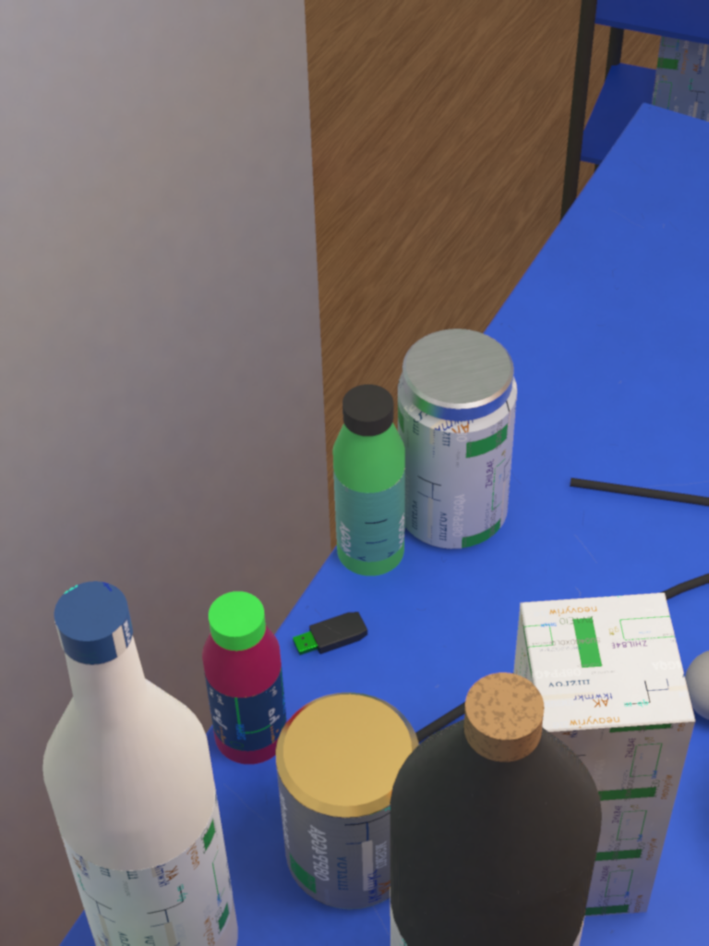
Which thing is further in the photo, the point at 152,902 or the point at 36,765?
the point at 36,765

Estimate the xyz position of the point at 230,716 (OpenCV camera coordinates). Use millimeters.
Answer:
(-70, 137, 934)

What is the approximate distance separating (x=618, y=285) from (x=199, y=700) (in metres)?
0.849

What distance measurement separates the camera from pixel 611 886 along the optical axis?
88.0cm

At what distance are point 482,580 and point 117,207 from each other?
0.479 metres

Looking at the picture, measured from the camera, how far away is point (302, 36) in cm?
151.7

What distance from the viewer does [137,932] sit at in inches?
32.04

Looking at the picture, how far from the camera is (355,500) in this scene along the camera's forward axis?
1005 mm

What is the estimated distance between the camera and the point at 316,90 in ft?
9.460

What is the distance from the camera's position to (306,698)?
1.001 meters

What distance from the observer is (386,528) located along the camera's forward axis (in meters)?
1.027

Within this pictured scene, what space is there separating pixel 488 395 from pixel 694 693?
0.690ft

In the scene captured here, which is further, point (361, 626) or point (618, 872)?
point (361, 626)

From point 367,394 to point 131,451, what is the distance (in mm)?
575

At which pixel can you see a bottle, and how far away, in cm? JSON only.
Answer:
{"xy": [493, 829], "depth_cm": 64.8}

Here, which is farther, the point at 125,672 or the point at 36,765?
the point at 36,765

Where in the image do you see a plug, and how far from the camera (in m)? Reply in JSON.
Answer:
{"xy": [331, 634], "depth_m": 1.021}

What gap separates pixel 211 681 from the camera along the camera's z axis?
3.012 feet

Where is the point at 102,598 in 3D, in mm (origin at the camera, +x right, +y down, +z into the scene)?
(-103, 51, 679)
